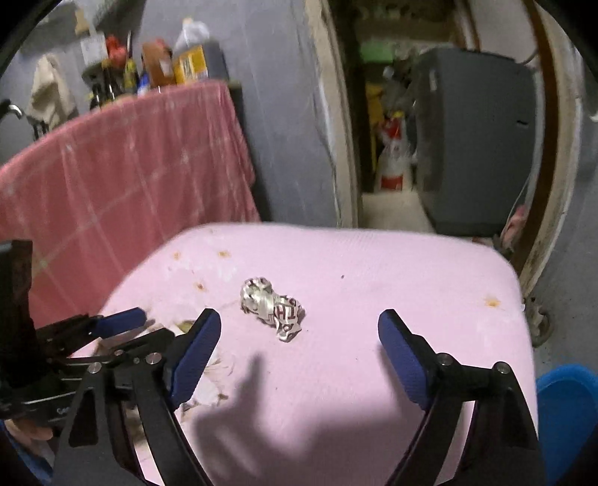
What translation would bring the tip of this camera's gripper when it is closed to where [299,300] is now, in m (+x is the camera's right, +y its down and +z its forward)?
(0.002, 0.007, 0.059)

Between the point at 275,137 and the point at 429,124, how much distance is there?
0.76 metres

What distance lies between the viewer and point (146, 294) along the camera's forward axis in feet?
0.73

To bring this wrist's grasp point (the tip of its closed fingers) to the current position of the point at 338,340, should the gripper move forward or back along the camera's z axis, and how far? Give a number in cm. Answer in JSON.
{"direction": "forward", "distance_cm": 2.3}

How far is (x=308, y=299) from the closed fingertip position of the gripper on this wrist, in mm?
60

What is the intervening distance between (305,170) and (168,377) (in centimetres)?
60.0

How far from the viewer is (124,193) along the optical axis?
10.63 inches

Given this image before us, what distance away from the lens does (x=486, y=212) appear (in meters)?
0.77

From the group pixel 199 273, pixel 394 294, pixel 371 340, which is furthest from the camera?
pixel 199 273

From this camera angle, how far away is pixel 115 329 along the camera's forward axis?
15.4 cm

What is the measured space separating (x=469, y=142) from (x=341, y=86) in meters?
0.59

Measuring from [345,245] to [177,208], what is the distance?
1.018ft

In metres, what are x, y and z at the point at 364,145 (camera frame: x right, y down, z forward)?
(0.412, -0.627, 1.247)

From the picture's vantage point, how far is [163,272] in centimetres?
25.0

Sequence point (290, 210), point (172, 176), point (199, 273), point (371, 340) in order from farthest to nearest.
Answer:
point (290, 210) > point (172, 176) > point (199, 273) > point (371, 340)

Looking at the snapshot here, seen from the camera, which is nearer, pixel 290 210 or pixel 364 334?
pixel 364 334

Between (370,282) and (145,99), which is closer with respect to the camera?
(370,282)

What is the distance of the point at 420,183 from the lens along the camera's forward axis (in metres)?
1.18

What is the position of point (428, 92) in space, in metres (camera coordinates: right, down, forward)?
(0.583, -0.691, 0.715)

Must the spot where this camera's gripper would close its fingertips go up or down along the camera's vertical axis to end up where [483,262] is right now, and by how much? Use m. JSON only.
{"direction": "up", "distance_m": 0.023}

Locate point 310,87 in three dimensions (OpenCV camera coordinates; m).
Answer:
(0.033, -0.387, 0.451)

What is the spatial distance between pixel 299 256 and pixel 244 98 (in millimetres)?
508

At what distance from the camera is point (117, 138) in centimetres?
23.4

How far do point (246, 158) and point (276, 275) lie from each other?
428 mm

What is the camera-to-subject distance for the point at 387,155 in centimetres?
128.0

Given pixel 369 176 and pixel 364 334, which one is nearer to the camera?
pixel 364 334

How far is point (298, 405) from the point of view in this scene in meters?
0.12
